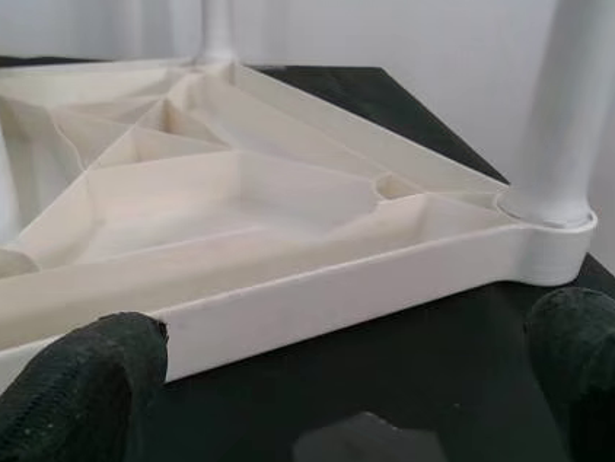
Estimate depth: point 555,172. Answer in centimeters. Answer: 27.5 centimeters.
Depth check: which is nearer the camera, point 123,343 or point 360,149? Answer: Point 123,343.
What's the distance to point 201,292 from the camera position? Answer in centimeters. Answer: 24.2 centimeters.
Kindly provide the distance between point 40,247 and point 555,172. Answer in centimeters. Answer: 23.6 centimeters.
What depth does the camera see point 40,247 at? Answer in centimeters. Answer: 25.8 centimeters.
